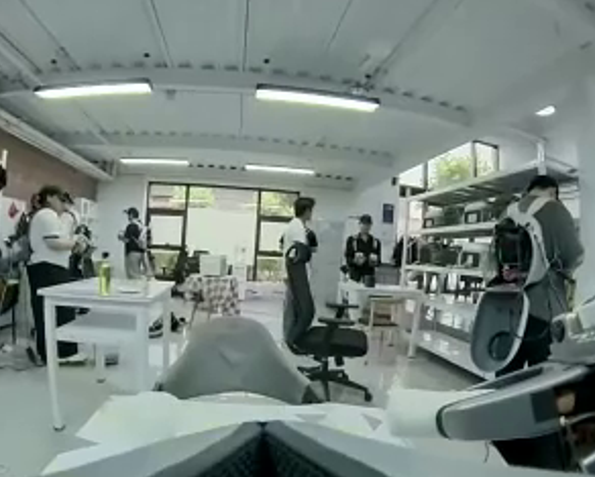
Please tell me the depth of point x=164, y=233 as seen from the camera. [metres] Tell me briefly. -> 4.38 meters.
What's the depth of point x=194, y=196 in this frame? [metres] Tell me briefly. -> The camera is 4.51 meters from point x=194, y=196.
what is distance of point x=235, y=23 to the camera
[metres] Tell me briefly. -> 2.32 meters or so.
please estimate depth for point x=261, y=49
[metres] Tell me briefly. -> 2.70 meters from the camera.
